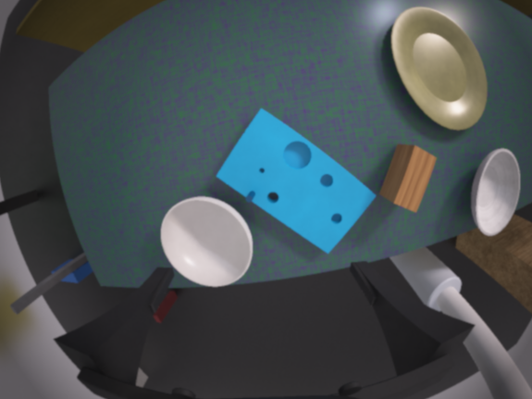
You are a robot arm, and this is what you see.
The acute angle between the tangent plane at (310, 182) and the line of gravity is 90 deg.
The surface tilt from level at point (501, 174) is 34 deg.
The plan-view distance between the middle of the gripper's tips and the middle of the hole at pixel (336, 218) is 88 mm.
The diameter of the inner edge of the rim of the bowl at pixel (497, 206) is 144 mm.
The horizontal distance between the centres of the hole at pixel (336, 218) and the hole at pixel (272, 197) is 91 mm.
